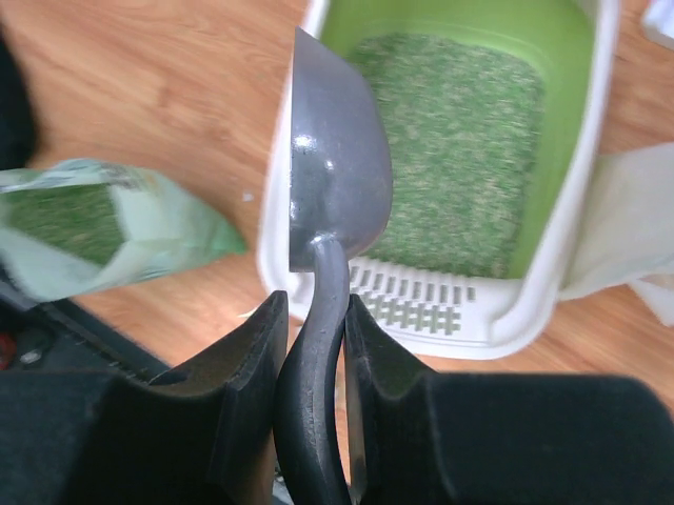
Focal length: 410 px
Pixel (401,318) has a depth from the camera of 373 millimeters.
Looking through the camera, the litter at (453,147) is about 450 millimeters away.
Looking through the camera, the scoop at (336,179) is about 139 millimeters away.
